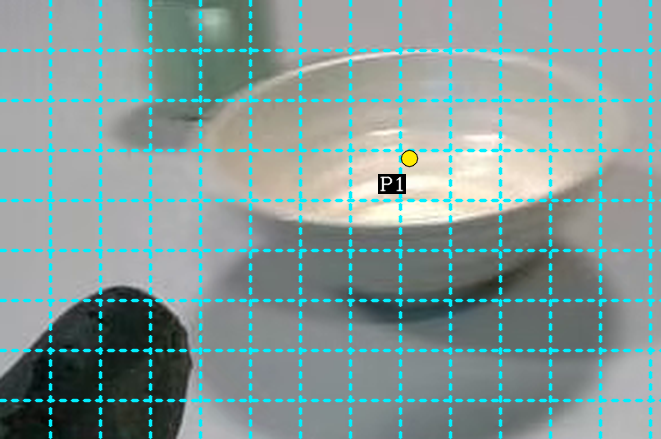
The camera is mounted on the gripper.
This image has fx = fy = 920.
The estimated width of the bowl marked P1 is 13.8 cm.
